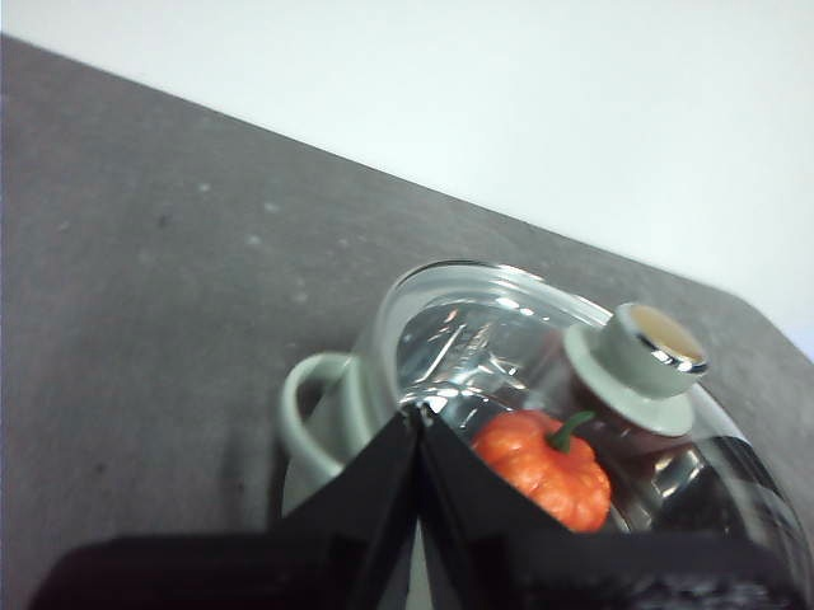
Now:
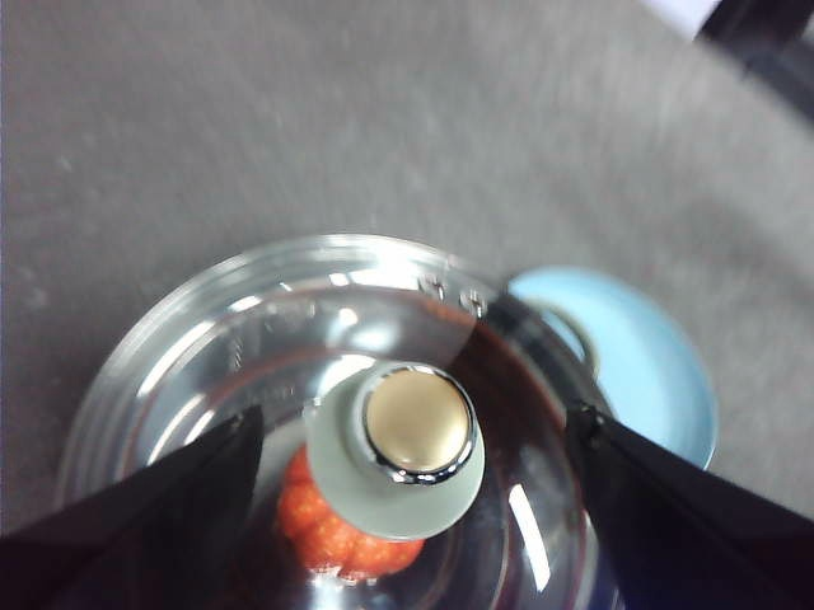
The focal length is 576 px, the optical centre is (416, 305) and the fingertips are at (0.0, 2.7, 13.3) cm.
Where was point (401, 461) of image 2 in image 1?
[661, 346]
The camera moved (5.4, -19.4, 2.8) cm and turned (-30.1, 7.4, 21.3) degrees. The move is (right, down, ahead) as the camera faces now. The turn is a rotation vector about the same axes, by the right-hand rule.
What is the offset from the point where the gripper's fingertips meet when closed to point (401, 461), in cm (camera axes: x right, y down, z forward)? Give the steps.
In image 1: (661, 346)
Lens distortion: small
With the camera's turn undone = (661, 346) rotated by (30.1, -7.4, -21.3) degrees = (544, -57)
Shift in y = -57 - 461 = -518 px
Pixels from centre = -57 - 305 = -362 px
Depth = (focal length · move down - pixels from centre · move ahead) / shift = (576 · (-19.4) - (-362) · 2.8) / (-518) = (-11174.4 - (-1013.6)) / (-518) = -10160.8 / (-518) = 19.6 cm
Right of the camera = (x - centre x) · depth / focal length = (401 - 416) · 19.6 / 576 = -0.5 cm
Down from the camera = (y - centre y) · depth / focal length = (461 - 305) · 19.6 / 576 = 5.3 cm
From the fingertips = (right, down, depth) - fingertips = (-0.5, 5.3, 19.6) - (0.0, 2.7, 13.3) = (-0.5, 2.6, 6.3) cm
If I closed now, would that point be between the fingertips? no
